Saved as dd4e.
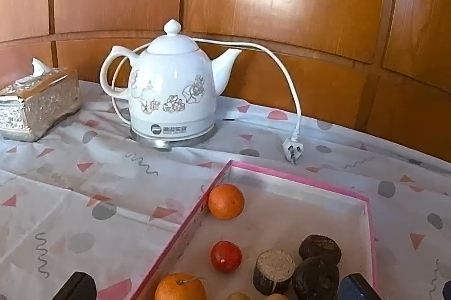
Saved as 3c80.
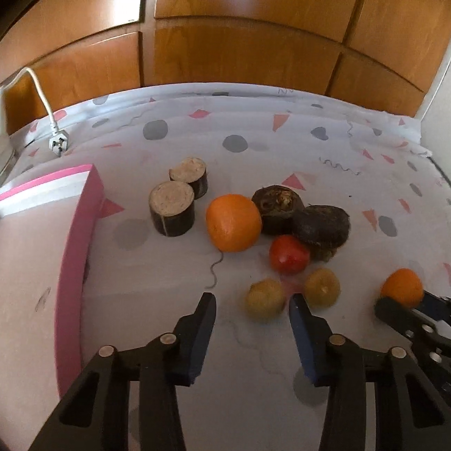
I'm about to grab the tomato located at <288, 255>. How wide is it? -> approx. 2.9 centimeters
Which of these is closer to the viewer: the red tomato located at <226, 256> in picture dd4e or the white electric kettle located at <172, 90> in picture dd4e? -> the red tomato
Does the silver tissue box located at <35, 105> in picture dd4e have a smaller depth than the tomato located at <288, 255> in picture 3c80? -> no
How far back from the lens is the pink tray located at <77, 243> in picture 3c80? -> approx. 11.0 centimeters
